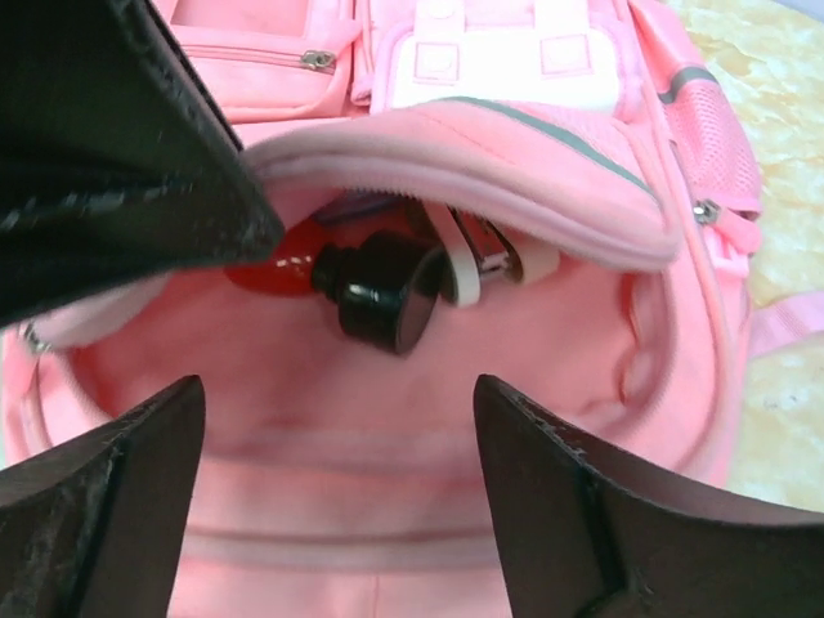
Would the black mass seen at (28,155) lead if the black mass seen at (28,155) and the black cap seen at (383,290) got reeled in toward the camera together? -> Yes
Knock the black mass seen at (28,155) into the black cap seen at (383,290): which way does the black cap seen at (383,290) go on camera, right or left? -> Right
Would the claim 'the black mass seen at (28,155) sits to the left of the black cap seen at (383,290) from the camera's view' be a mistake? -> No
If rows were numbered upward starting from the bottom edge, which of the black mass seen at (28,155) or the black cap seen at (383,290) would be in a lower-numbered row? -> The black cap
